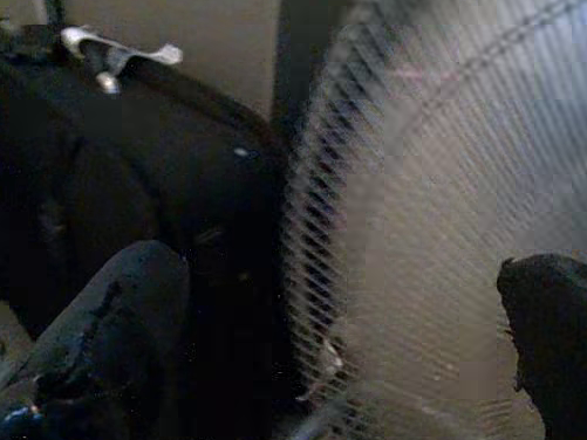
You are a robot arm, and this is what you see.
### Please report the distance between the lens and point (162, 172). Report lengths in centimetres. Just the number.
45.1

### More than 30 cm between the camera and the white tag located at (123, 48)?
Yes

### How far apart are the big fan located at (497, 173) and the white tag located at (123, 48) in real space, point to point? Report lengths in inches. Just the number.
22.6

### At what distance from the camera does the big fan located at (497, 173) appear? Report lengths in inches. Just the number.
8.0

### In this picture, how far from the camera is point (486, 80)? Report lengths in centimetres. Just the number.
19.0

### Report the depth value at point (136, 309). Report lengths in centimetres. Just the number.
7.5

